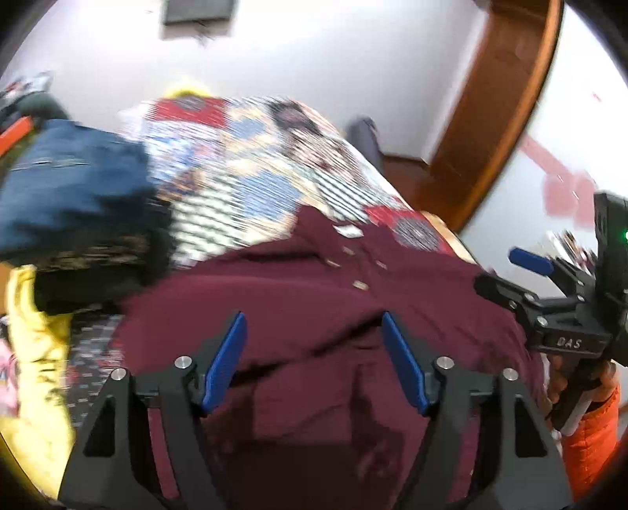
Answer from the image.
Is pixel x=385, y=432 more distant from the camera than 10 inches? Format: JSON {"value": false}
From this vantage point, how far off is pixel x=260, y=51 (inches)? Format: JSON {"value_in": 40.2}
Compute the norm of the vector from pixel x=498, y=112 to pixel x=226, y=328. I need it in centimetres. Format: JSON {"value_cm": 223.6}
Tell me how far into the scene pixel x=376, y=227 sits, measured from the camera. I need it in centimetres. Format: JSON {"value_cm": 43.2}
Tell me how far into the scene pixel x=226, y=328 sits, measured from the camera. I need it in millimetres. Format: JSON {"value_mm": 93}
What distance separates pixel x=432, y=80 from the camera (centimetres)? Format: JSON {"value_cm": 146.5}
